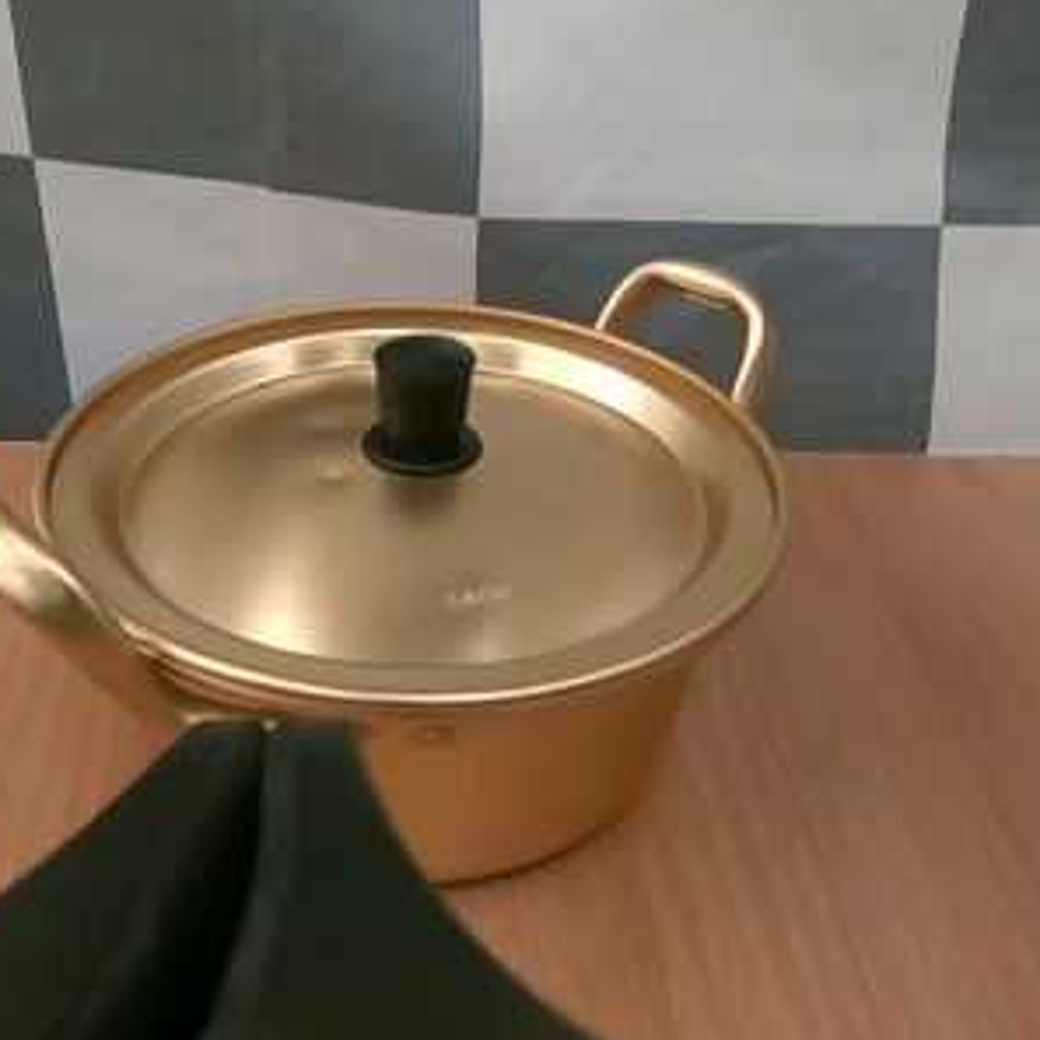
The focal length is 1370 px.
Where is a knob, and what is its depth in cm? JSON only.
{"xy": [418, 439], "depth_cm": 30.6}
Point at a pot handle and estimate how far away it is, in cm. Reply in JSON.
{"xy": [653, 281], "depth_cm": 37.9}
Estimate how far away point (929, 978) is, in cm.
27.8
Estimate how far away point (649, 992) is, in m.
0.274
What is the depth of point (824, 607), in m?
0.391
